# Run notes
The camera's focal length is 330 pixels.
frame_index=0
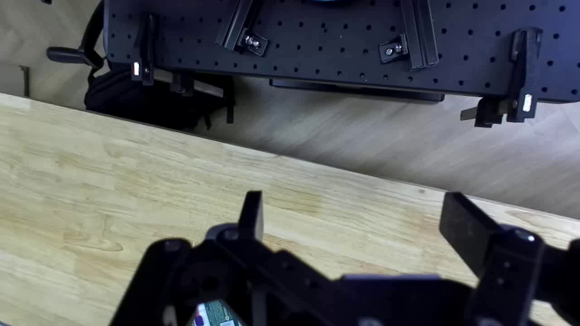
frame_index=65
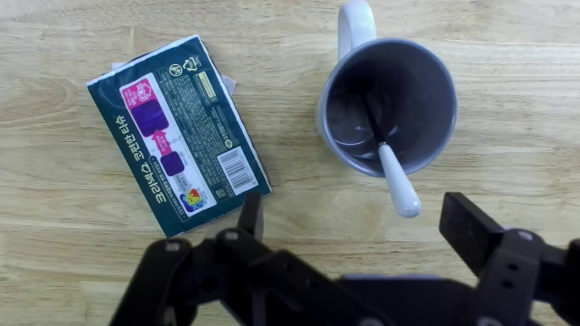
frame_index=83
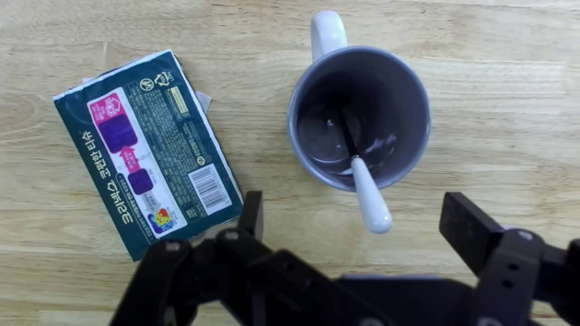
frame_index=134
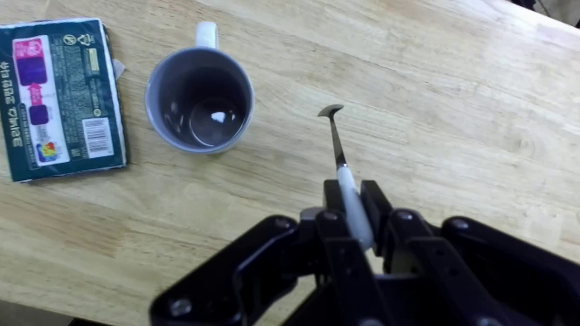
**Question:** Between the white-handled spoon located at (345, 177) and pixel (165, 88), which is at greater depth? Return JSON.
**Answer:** {"answer": "pixel (165, 88)"}

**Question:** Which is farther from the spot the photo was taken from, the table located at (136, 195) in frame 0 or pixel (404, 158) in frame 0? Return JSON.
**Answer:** {"answer": "pixel (404, 158) in frame 0"}

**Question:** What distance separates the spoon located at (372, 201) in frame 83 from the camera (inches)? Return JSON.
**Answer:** {"answer_in": 6.5}

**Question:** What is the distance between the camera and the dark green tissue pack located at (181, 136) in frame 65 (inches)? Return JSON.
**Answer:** {"answer_in": 11.7}

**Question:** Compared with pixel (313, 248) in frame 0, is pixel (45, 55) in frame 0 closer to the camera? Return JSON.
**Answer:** {"answer": false}

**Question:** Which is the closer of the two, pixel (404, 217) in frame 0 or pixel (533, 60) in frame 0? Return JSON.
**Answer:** {"answer": "pixel (533, 60) in frame 0"}

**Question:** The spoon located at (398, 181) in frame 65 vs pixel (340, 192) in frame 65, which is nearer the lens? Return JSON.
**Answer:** {"answer": "spoon located at (398, 181) in frame 65"}

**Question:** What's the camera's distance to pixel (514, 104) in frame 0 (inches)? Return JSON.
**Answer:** {"answer_in": 15.1}

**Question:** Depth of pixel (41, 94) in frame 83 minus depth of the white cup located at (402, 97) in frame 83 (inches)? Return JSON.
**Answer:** {"answer_in": 3.7}

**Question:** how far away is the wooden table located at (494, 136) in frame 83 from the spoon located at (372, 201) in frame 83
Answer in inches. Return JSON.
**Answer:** {"answer_in": 9.0}

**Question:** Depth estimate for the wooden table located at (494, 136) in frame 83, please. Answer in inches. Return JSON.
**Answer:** {"answer_in": 12.8}

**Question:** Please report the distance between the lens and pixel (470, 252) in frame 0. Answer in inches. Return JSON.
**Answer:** {"answer_in": 5.3}

